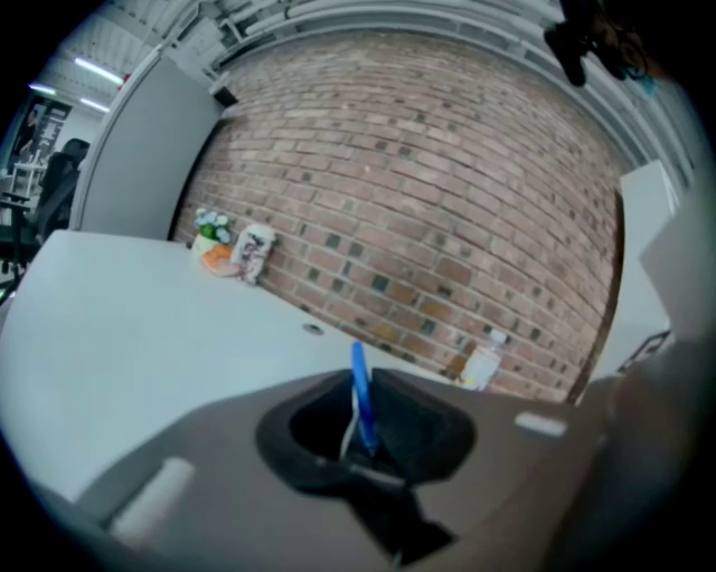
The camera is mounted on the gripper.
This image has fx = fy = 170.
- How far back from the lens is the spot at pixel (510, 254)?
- 390 mm
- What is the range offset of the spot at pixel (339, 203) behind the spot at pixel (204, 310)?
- 215 mm
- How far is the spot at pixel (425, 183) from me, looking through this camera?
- 429 mm
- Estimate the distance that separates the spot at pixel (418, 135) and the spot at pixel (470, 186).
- 235 mm
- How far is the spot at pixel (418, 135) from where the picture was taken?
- 421 mm
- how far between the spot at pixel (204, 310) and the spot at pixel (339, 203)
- 444 mm
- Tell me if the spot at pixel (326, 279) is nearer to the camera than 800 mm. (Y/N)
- Y
